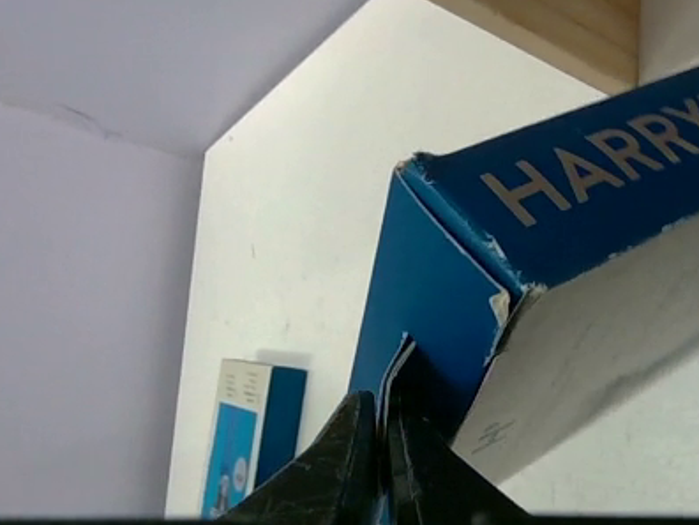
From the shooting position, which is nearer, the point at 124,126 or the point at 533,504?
the point at 533,504

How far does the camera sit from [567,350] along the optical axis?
124 millimetres

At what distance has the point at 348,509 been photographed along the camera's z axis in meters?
0.090

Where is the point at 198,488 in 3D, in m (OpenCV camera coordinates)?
(-0.164, 0.246, 0.748)

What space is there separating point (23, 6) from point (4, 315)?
34.4 centimetres

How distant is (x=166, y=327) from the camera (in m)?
0.920

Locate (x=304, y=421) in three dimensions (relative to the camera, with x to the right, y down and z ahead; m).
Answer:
(-0.037, 0.133, 0.579)

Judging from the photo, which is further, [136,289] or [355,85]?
[136,289]

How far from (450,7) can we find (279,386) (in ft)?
1.175

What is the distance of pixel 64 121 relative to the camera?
904 mm

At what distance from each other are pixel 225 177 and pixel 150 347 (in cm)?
23.9

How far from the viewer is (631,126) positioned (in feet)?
0.403

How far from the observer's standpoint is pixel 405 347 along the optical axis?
12.7cm

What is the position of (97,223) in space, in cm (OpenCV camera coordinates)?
(-31.9, -4.8, 90.4)

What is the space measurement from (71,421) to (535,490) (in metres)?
0.649

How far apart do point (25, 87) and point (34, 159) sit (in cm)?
8.9

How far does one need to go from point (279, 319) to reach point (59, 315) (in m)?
0.346

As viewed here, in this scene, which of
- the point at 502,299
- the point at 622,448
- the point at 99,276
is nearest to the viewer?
the point at 502,299

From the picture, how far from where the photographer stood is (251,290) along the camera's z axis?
72.7 cm

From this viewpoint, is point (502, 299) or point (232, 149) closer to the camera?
point (502, 299)

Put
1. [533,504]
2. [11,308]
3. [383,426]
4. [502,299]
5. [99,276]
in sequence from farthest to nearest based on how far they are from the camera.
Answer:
[99,276]
[11,308]
[533,504]
[383,426]
[502,299]

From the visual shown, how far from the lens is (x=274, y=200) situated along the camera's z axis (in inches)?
28.47

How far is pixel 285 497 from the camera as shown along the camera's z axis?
86mm
